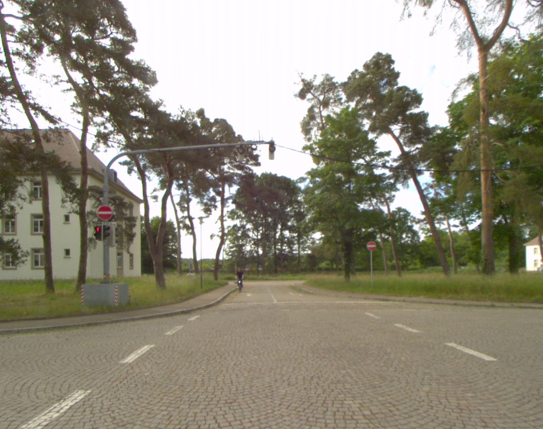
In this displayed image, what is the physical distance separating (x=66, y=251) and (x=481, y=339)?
38.9 meters

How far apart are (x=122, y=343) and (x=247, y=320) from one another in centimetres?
465

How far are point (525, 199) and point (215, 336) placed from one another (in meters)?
17.6

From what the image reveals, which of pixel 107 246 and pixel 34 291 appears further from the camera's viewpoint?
pixel 107 246

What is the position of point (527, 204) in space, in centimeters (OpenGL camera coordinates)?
(1401, 43, -2121)

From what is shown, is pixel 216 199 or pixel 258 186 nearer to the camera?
pixel 258 186

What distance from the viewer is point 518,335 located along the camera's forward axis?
9290 mm

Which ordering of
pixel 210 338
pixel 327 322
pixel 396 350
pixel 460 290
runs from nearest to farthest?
pixel 396 350 < pixel 210 338 < pixel 327 322 < pixel 460 290

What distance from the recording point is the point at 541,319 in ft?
40.9

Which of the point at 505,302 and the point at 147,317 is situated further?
the point at 505,302

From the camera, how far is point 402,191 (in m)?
26.4

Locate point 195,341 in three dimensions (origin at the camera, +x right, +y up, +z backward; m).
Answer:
(-1.84, -3.03, -8.61)

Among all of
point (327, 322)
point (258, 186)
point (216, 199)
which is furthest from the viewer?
point (216, 199)

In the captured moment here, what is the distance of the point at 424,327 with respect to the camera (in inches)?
418

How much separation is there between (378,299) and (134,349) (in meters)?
15.9

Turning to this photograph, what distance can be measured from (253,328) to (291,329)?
107 cm

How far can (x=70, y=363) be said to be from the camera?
6.62 m

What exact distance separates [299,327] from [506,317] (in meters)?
7.80

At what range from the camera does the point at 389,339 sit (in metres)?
8.75

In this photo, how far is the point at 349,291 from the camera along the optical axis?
25360mm

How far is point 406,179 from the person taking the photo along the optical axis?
29.0 meters

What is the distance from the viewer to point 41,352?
7621mm

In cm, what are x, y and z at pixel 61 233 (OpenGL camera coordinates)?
(-2140, -194, -3780)
